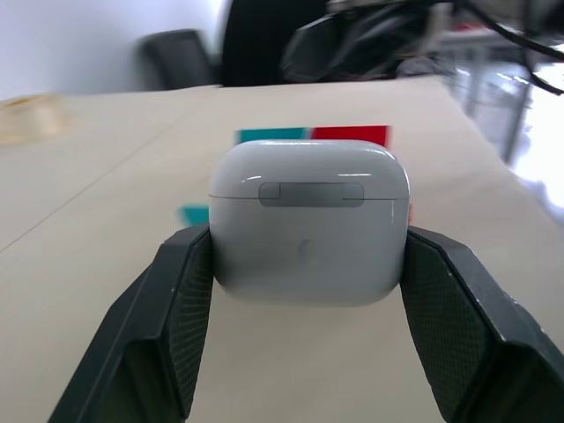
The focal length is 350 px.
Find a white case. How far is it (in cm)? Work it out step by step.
Location: (308, 215)
Edge pixels: (210, 222), (407, 222)
Apparent span = 407 - 210 = 197 px
Actual span ≈ 5.1 cm
Distance from the camera = focal length × actual span / apparent span = 350 × 5.1 / 197 = 9.1 cm
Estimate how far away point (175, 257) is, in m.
0.08
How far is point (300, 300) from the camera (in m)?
0.09
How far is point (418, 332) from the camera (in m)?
0.08
